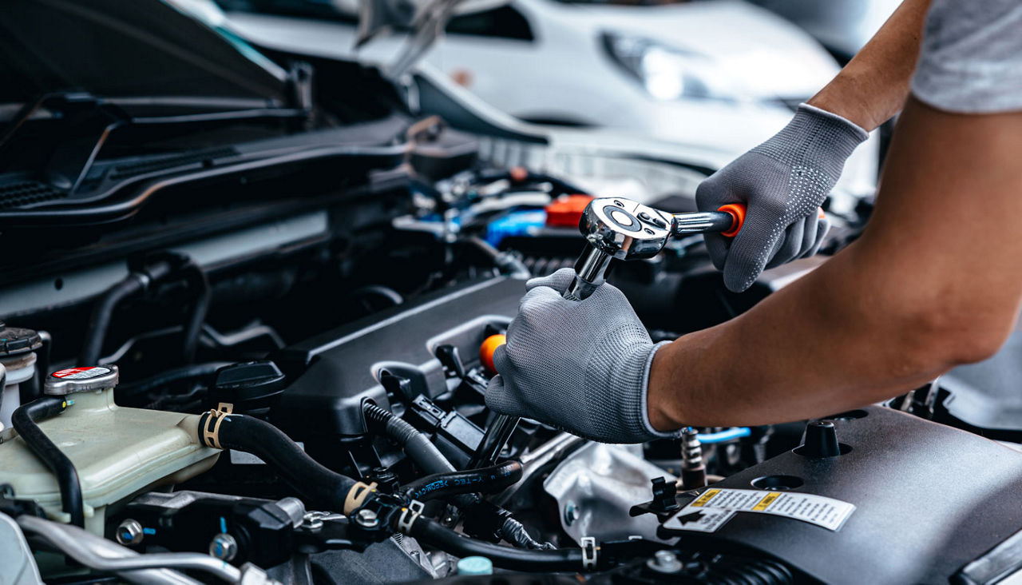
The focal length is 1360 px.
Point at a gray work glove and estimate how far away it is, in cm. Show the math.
Position in the image: (576, 364)
Edge pixels: (519, 311), (656, 438)
Apparent size = √((656 − 519)² + (438 − 311)²) = 187 px
Real size ≈ 14.3 cm
Depth = focal length × real size / apparent size = 1360 × 14.3 / 187 = 104.0 cm
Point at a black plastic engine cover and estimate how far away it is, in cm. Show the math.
Position in the image: (391, 351)
Edge pixels: (271, 416), (524, 285)
Apparent size = √((524 − 271)² + (416 − 285)²) = 285 px
Real size ≈ 26.5 cm
Depth = focal length × real size / apparent size = 1360 × 26.5 / 285 = 126.5 cm
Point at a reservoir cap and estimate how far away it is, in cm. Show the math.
Position in the image: (80, 380)
Edge pixels: (43, 386), (116, 375)
Apparent size = √((116 − 43)² + (386 − 375)²) = 74 px
Real size ≈ 6.2 cm
Depth = focal length × real size / apparent size = 1360 × 6.2 / 74 = 113.9 cm
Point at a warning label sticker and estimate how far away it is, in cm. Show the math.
Position in the image: (762, 504)
Edge pixels: (663, 525), (853, 507)
Apparent size = √((853 − 663)² + (525 − 507)²) = 191 px
Real size ≈ 14.5 cm
Depth = focal length × real size / apparent size = 1360 × 14.5 / 191 = 103.2 cm
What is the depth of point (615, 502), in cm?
130.7
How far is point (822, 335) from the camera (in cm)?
89.1
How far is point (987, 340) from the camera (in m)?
0.867
